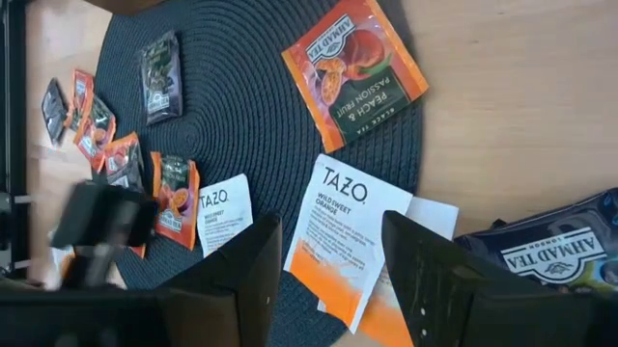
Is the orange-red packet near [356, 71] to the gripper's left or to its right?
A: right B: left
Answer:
A
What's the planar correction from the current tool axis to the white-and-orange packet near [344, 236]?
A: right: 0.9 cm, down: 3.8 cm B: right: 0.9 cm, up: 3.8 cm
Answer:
A
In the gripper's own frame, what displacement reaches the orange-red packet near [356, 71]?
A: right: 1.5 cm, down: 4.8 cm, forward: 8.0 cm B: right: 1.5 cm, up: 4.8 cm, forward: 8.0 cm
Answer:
B
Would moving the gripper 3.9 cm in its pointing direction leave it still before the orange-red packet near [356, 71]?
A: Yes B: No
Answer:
A
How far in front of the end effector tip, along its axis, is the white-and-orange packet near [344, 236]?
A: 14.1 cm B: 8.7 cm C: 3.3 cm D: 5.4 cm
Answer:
D
